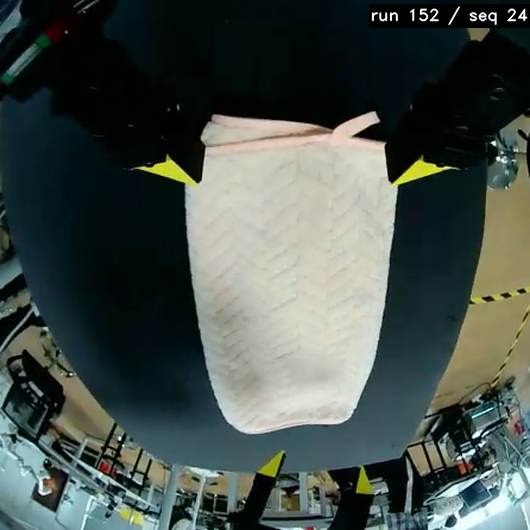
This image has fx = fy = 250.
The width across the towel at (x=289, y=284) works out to 17.8 cm.
